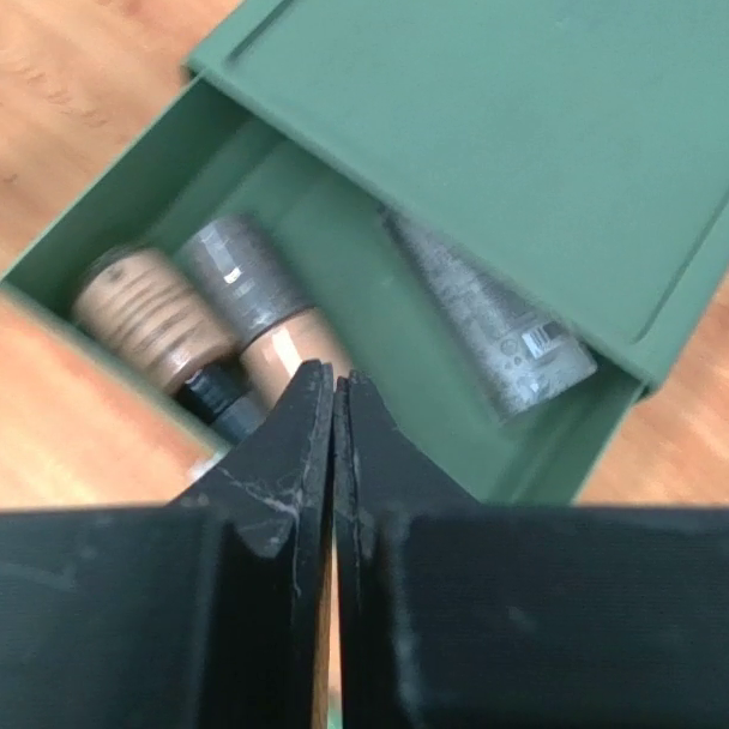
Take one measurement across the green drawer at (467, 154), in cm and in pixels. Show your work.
Physical span ≈ 18.3 cm
Opposite edges: (229, 17), (711, 295)
Span in pixels = √((711 - 229)² + (295 - 17)²) = 556 px
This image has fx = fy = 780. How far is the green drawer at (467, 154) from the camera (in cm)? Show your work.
Distance from the camera = focal length · physical span / span in pixels = 780 · 18.3 / 556 = 25.7 cm
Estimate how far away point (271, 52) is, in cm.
26.3
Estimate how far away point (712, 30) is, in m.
0.282
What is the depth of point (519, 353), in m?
0.283
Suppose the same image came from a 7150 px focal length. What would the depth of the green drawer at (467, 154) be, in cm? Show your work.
Distance from the camera = focal length · physical span / span in pixels = 7150 · 18.3 / 556 = 235.3 cm
